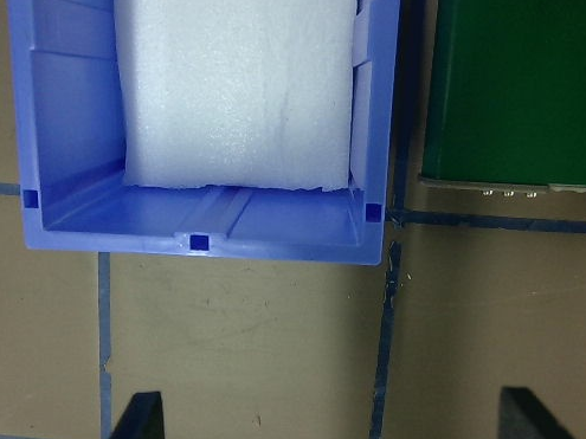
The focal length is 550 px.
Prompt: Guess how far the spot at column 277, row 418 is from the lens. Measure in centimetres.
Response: about 48.5 cm

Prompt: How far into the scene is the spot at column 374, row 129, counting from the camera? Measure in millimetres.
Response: about 284 mm

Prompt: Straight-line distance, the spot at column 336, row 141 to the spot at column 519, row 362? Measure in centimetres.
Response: about 24.6 cm

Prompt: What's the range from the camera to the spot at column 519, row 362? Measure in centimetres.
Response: about 46.3 cm

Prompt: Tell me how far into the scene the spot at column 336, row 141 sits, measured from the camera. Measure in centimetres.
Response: about 39.0 cm

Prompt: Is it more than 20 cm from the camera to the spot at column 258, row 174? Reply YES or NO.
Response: YES

